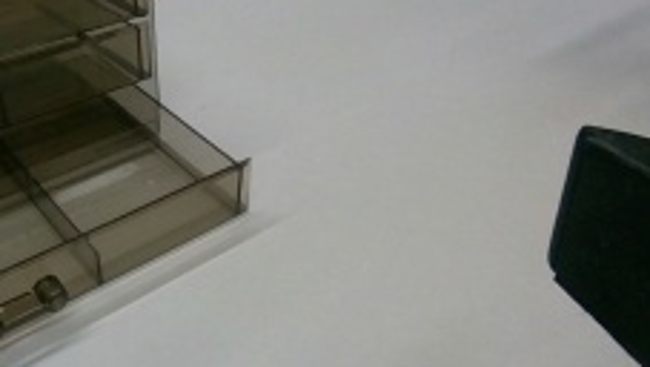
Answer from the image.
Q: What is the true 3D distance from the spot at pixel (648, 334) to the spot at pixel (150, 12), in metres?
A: Approximately 0.261 metres.
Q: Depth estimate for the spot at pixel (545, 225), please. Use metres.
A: I'd say 0.316 metres.
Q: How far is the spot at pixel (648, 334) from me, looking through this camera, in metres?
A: The spot at pixel (648, 334) sits about 0.087 metres away.
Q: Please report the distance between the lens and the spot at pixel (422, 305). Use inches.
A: 10.3 inches or so.
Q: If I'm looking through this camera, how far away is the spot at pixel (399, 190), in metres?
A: About 0.328 metres from the camera.
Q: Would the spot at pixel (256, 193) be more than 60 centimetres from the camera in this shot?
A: No
